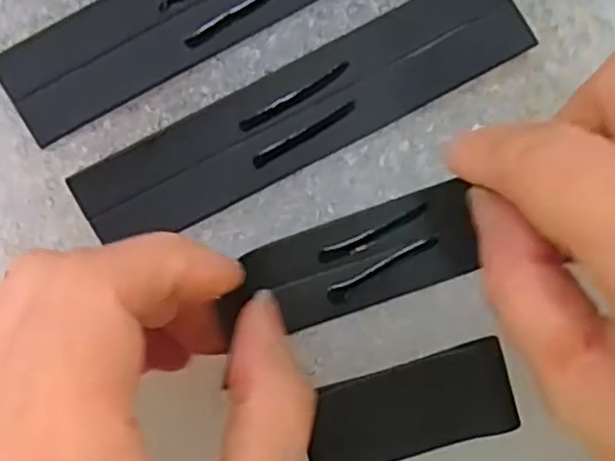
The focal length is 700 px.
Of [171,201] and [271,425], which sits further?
[171,201]

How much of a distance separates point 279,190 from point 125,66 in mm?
52

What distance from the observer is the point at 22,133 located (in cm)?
18.9

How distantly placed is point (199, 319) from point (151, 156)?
0.052 meters

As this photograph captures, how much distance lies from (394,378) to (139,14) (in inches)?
4.72

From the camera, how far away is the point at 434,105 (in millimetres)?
194

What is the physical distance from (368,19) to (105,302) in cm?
11.1

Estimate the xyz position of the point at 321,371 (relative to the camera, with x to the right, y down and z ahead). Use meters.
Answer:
(0.004, 0.040, 0.195)

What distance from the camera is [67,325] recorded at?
120 mm

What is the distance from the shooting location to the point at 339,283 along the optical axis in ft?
0.635

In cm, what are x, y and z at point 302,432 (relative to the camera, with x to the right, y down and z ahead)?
(-0.1, 4.8, 16.0)

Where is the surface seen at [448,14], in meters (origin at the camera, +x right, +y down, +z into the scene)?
(0.037, -0.057, 0.191)

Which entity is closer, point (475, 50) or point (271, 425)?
point (271, 425)

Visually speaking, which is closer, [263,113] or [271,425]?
[271,425]

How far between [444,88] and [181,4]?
7.3 cm

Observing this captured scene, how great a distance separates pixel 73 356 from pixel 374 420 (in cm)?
10.0

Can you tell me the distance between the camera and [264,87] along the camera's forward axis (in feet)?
0.630

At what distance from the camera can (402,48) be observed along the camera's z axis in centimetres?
19.1

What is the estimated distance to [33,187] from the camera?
19.1 cm

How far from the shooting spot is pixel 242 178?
0.192 m

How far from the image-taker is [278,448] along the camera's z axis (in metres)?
0.155
